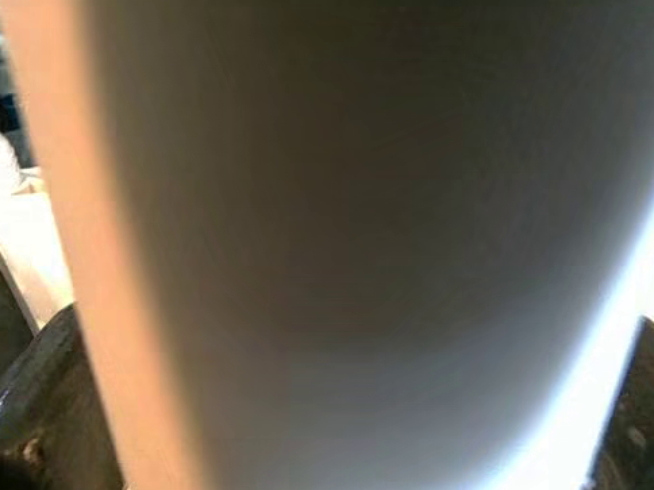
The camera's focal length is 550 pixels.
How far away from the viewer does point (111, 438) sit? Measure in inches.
Close to 2.7 inches.
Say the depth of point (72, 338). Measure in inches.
I'd say 2.6 inches.
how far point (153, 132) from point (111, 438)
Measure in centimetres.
Around 4.3 centimetres.
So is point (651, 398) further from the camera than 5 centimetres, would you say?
Yep
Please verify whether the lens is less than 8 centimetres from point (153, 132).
Yep
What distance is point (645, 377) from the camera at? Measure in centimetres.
6.6 centimetres, roughly.
